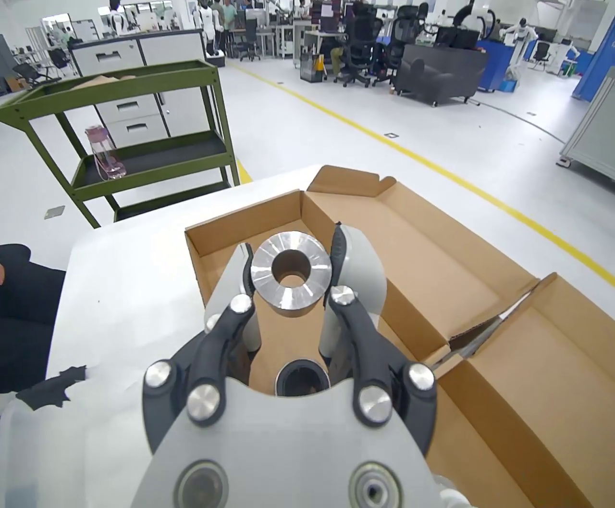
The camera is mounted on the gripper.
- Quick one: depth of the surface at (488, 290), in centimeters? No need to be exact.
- 34 centimeters
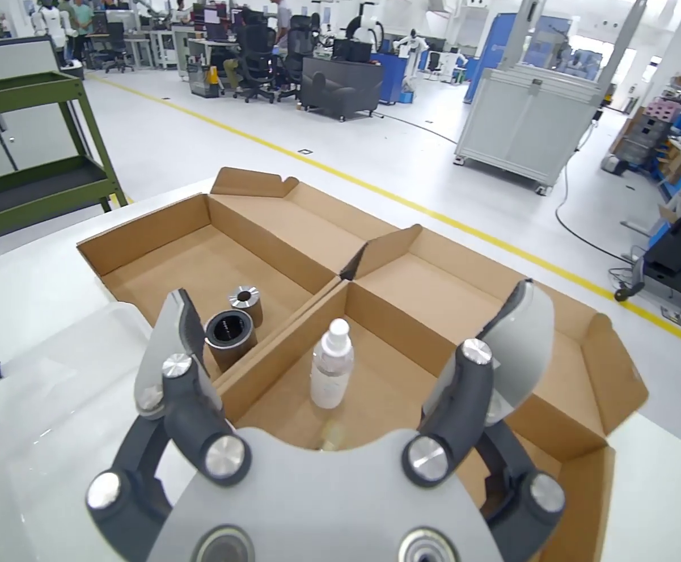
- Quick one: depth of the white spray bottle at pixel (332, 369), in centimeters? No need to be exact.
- 25 centimeters
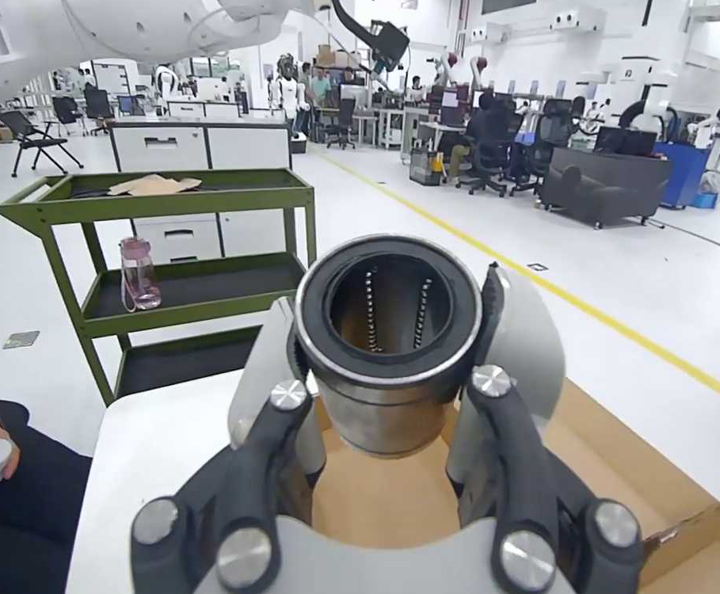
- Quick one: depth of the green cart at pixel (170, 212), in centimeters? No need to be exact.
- 99 centimeters
